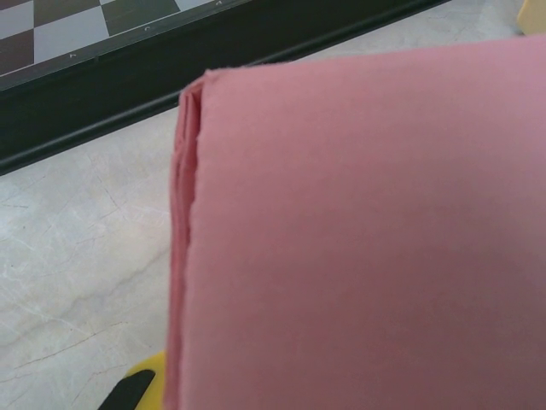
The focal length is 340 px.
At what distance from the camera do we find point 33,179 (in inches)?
7.13

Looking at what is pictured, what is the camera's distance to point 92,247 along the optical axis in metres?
0.15

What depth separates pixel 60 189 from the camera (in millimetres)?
175

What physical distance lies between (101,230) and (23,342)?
0.05 metres

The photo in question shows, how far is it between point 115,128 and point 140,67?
0.04 m

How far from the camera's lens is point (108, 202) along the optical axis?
165mm

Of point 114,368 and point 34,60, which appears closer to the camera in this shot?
point 114,368

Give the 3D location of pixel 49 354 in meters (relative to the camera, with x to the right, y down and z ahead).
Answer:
(-0.084, 0.057, 0.128)

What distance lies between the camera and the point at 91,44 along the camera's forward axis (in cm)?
17.1

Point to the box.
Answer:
[358, 239]

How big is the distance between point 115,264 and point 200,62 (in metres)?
0.12

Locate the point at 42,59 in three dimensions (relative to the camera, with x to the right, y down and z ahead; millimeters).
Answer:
(-116, -75, 170)

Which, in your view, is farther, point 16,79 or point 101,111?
point 101,111

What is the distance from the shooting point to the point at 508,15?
0.20 metres

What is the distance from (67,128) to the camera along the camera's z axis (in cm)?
18.6

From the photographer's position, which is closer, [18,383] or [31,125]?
[18,383]

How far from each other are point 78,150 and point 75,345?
4.33 inches

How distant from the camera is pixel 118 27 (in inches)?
6.97
